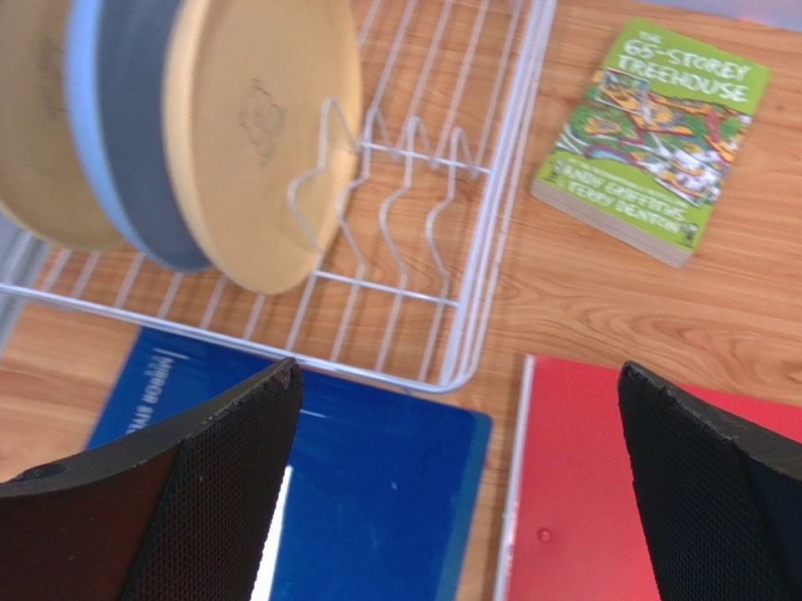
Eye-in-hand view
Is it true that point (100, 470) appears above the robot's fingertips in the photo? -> No.
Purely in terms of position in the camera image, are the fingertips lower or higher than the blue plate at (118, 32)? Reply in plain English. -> The fingertips are lower in the camera image.
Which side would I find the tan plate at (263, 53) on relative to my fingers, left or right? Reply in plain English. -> With respect to the fingers, the tan plate at (263, 53) is located on the left.
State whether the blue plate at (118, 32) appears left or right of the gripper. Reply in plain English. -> From the hand's current position, the blue plate at (118, 32) is to the left.
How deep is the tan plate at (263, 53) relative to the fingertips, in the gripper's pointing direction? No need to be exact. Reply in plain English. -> To be level with the tan plate at (263, 53), the gripper must still advance 22 centimetres.
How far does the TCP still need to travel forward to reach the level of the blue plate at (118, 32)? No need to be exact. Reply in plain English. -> Moving straight along its axis, the tool tip reaches the level of the blue plate at (118, 32) after 16 centimetres.
